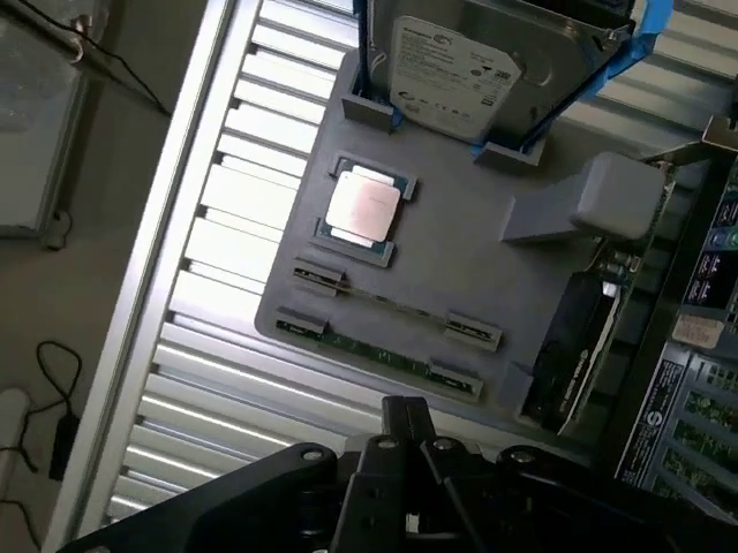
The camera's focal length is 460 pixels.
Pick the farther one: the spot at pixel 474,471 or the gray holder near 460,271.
The gray holder near 460,271
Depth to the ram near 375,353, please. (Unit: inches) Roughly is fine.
12 in
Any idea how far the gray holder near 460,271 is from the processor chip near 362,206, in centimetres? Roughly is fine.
8 cm
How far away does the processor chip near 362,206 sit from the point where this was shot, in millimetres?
299 mm
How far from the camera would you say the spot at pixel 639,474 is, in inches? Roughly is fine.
12 in
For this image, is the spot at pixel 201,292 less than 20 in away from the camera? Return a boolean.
True
